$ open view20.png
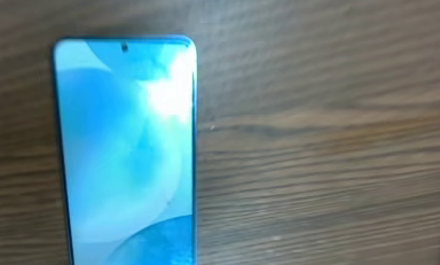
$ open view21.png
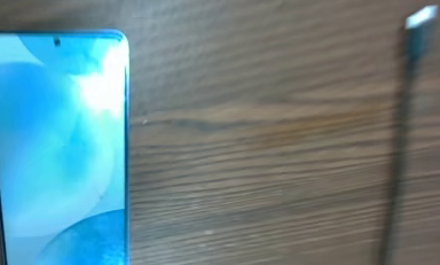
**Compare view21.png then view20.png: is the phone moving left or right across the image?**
Right

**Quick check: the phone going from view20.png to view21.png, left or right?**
Left

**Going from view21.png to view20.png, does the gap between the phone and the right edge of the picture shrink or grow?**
Shrink

